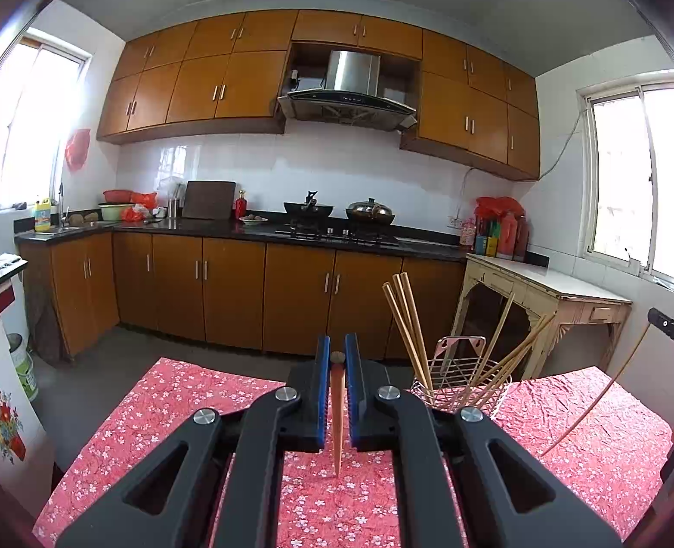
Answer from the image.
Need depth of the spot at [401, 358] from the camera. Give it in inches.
62.8 inches
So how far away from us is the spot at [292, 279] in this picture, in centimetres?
141.0 centimetres
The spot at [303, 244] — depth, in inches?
53.7 inches
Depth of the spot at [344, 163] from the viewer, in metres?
1.803 metres
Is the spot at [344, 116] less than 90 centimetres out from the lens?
no
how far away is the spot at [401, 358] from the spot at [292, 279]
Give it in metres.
0.839 metres
